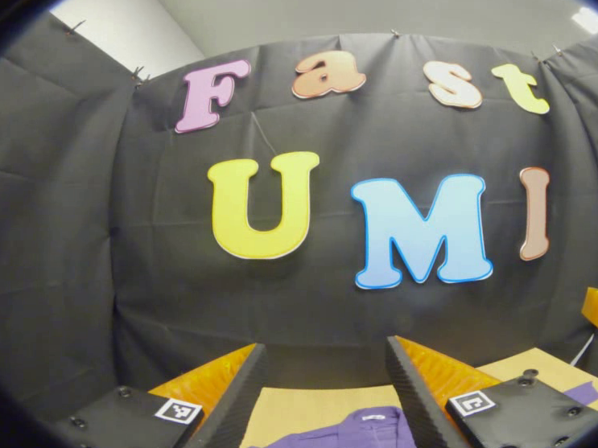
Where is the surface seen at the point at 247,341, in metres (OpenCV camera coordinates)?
(-0.163, 0.404, 0.698)

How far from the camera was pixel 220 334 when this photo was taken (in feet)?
2.340

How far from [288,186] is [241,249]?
248 mm

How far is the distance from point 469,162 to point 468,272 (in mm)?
359

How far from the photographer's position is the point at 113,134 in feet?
3.034

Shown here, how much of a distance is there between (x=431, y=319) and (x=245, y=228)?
0.605m

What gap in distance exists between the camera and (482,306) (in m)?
0.543

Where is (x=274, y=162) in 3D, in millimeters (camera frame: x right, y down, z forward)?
(-74, -201, 725)

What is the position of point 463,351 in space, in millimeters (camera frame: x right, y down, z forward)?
(467, 420, 545)

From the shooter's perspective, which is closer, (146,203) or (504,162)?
(504,162)

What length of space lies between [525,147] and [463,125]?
0.741 ft

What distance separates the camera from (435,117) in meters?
0.655

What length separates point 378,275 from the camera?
648 mm

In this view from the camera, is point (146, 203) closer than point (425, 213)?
No

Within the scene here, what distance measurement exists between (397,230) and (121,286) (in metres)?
0.985

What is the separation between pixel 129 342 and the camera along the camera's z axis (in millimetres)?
763

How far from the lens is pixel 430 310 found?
59.3 cm

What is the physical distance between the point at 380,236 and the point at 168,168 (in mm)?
753

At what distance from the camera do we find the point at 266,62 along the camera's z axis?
0.775 m

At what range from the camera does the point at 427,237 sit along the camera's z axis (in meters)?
0.626
